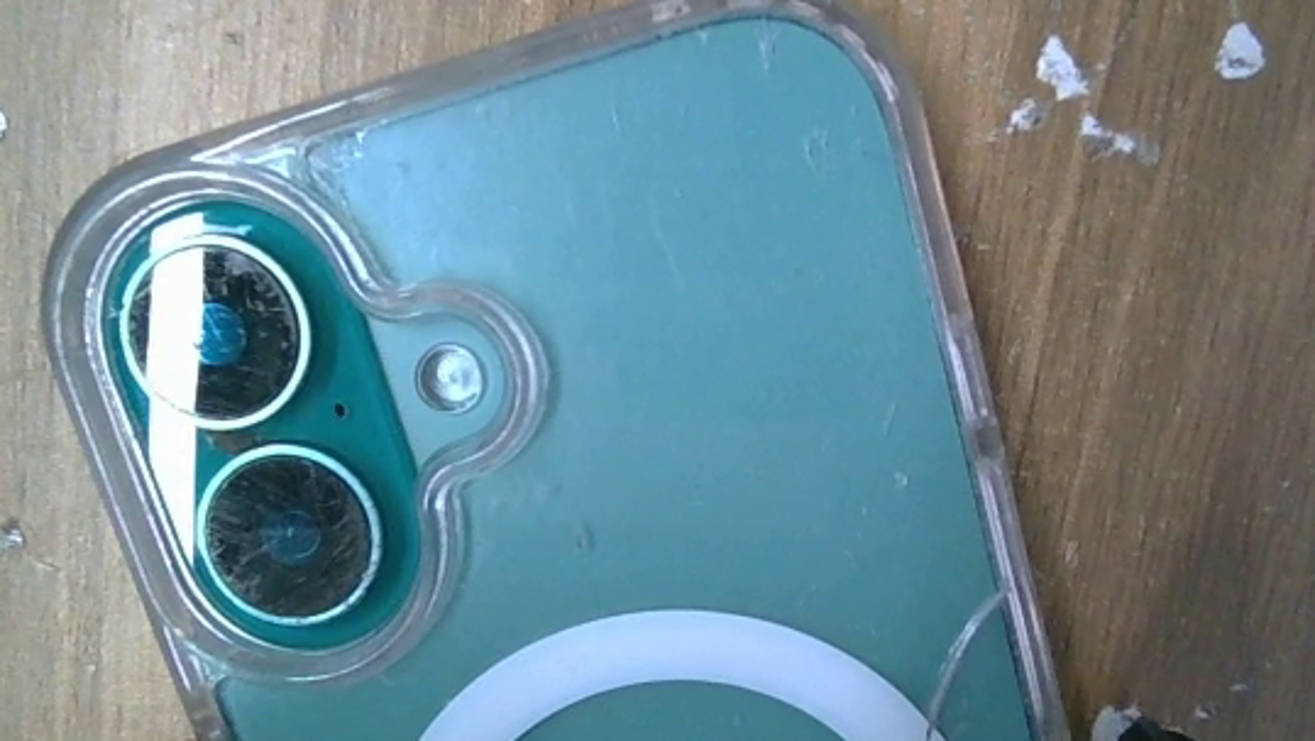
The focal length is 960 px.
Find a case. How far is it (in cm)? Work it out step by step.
Position in the image: (578, 558)
Opposite edges: (182, 689), (1007, 491)
Size in pixels = √((1007 - 182)² + (689 - 491)²) = 848 px
Real size ≈ 8.3 cm
Distance from the camera = focal length × real size / size in pixels = 960 × 8.3 / 848 = 9.4 cm
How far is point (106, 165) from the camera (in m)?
0.09
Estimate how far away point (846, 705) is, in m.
0.09
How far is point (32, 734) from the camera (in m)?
0.10
